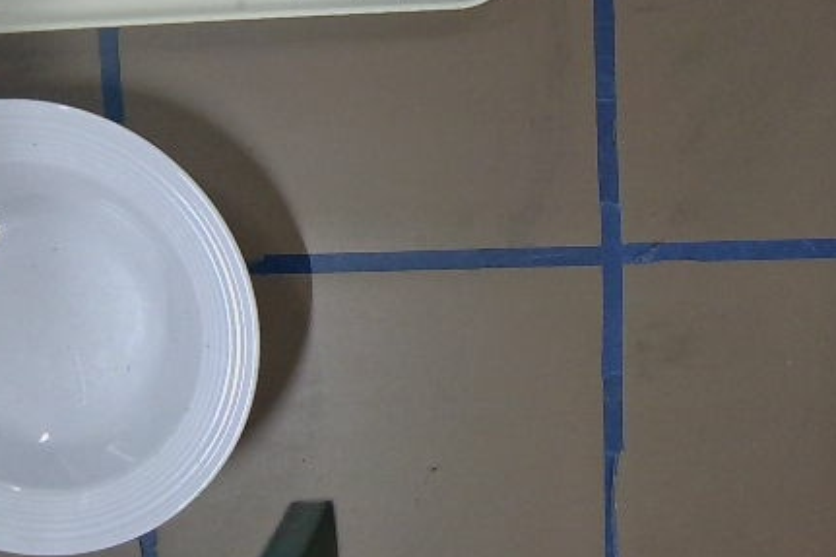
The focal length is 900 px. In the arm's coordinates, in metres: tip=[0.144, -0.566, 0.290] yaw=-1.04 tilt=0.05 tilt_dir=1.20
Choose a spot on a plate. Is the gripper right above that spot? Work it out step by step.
Plate: at (90, 327)
Going straight down, the gripper lands at: (583, 274)
Offset right in the picture ≈ -0.248 m
Offset up in the picture ≈ -0.022 m
Picture right, in the arm's axes = (cos(yaw), sin(yaw)) = (cos(-1.04), sin(-1.04)) = (0.506, -0.862)
Picture up, in the arm's axes = (-sin(yaw), cos(yaw)) = (0.862, 0.506)
Move = offset right * picture right + offset up * picture up = -0.248 * (0.506, -0.862) + (-0.022) * (0.862, 0.506) = (-0.144, 0.203) m
Goal = tip + move = (0.144, -0.566) + (-0.144, 0.203) = (0.000, -0.363) m
Distance to move = sqrt((-0.144)^2 + 0.203^2) = 0.249 m
Lined up (within 0.02 m)? 0.249 >= 0.02, so no
